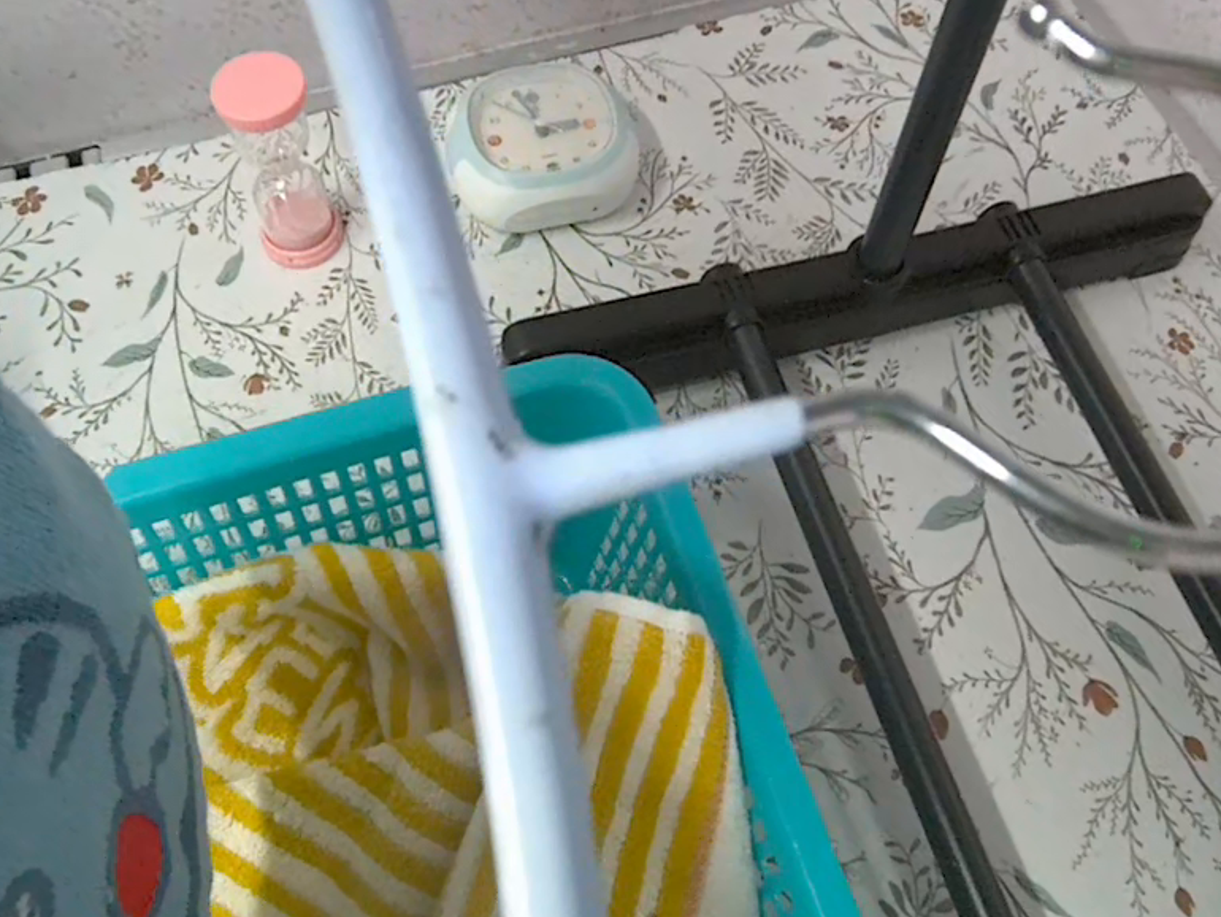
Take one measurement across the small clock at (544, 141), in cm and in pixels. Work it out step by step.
Real span ~ 9.3 cm
Endpoints: (532, 65), (559, 226)
Apparent span = sqrt((559 - 532)**2 + (226 - 65)**2) = 163 px
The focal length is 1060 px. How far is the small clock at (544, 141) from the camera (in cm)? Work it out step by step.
Distance = focal length * real span / apparent span = 1060 * 9.3 / 163 = 60.5 cm
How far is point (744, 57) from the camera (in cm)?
67.3
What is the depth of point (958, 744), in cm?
46.4
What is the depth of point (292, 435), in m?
0.404
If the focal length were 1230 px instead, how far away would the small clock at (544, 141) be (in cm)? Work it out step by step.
Distance = focal length * real span / apparent span = 1230 * 9.3 / 163 = 70.2 cm
